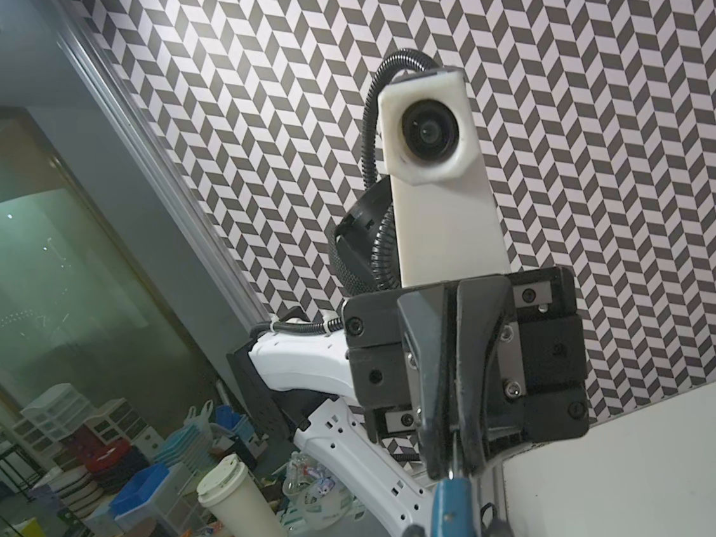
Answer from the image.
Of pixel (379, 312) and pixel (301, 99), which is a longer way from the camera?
pixel (301, 99)
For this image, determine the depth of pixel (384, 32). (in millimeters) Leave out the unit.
613
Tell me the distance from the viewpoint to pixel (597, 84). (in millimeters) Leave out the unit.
556
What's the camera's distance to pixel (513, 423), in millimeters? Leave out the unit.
150
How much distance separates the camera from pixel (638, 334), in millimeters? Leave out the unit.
631
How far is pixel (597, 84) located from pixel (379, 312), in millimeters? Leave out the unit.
563
